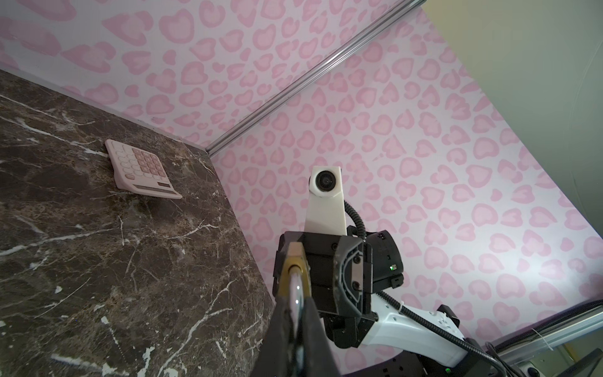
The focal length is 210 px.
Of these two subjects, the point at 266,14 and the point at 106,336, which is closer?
the point at 106,336

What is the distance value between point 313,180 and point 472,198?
714mm

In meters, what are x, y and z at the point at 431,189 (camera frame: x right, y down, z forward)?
(0.466, 0.005, 0.709)

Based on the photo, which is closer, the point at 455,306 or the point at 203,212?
the point at 203,212

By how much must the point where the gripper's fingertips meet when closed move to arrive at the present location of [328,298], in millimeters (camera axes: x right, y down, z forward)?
(34, 48, 108)

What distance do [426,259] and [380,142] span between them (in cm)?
40.0

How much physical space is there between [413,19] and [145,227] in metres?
1.01

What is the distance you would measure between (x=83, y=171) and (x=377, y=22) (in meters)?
0.93

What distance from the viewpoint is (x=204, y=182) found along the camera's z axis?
70.9 cm

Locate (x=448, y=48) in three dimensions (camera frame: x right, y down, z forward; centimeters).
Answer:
(52.7, -44.3, 71.7)

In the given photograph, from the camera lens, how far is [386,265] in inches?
10.64

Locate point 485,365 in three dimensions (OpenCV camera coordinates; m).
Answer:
(0.277, 0.238, 0.302)

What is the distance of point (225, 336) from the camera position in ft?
1.54

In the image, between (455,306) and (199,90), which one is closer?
(199,90)

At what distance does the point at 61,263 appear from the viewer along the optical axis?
0.936 ft

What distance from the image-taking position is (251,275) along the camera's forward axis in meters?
0.68

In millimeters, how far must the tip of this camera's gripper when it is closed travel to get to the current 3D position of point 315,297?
122

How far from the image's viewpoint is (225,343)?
1.510 feet

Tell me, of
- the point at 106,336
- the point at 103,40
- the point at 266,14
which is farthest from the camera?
the point at 266,14

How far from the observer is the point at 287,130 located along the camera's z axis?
2.733 ft

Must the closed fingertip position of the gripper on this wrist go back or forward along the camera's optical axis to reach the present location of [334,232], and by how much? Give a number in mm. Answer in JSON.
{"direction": "forward", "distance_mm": 131}

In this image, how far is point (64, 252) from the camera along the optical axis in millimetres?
293

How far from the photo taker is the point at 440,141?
2.336 ft

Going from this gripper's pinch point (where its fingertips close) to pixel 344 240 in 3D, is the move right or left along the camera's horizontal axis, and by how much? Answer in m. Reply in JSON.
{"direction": "right", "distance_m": 0.048}

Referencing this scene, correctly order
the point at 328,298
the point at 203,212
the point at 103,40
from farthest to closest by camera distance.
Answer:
the point at 203,212 → the point at 103,40 → the point at 328,298

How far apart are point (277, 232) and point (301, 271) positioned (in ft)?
2.37

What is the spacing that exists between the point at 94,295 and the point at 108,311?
0.03m
